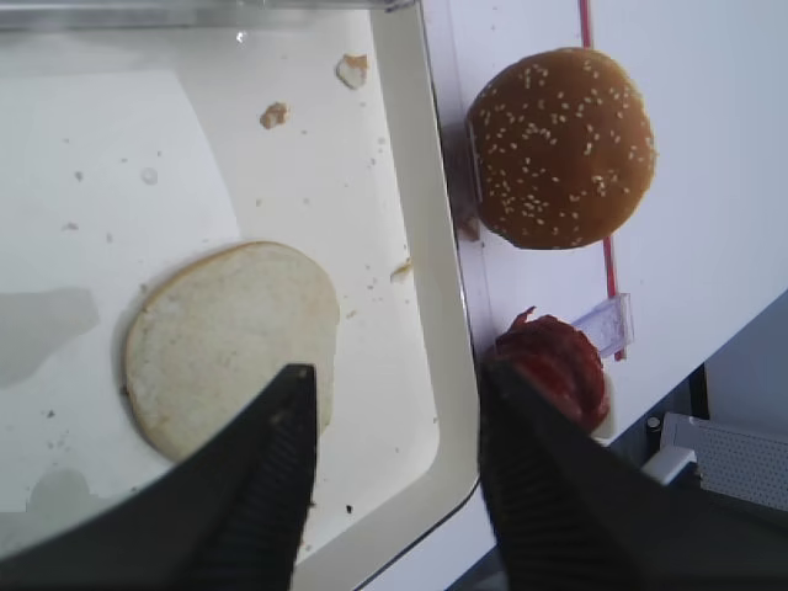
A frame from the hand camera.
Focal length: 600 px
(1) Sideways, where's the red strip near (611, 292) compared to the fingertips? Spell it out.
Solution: right: one hundred fifty-seven millimetres
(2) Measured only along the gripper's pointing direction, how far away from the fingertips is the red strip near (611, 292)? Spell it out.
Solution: two hundred ninety-five millimetres
